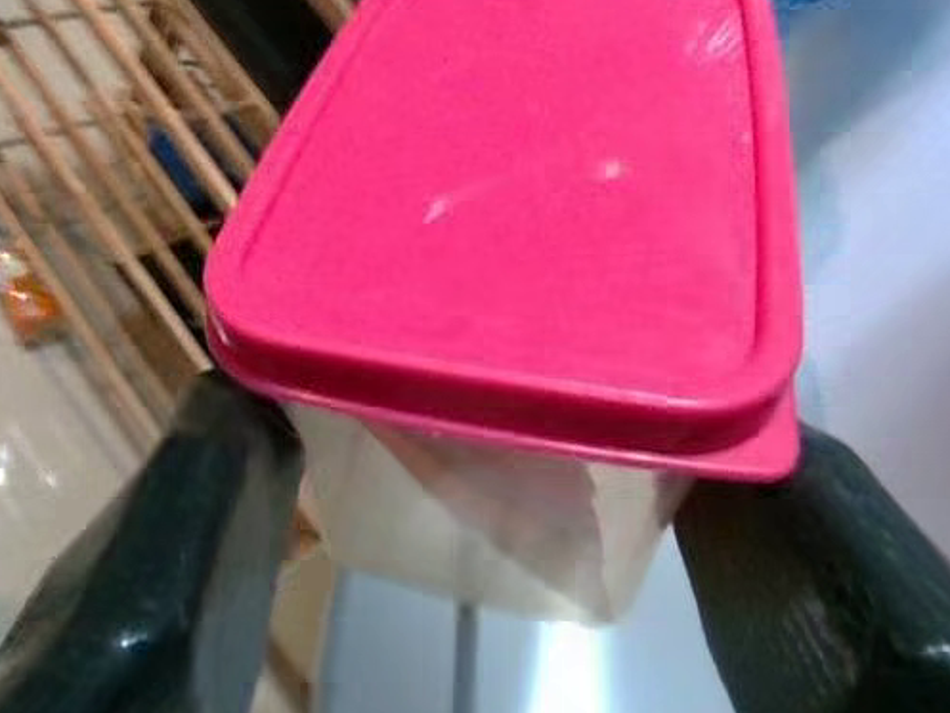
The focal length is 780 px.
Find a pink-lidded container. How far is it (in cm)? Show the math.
Position in the image: (505, 268)
Edges: (207, 274), (797, 294)
Apparent size = sqrt((797 - 207)^2 + (294 - 274)^2) = 590 px
Actual size: about 6.1 cm
Distance from the camera = focal length * actual size / apparent size = 780 * 6.1 / 590 = 8.1 cm
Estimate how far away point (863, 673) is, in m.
0.062
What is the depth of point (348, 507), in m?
0.110
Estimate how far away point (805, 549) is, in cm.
7.1
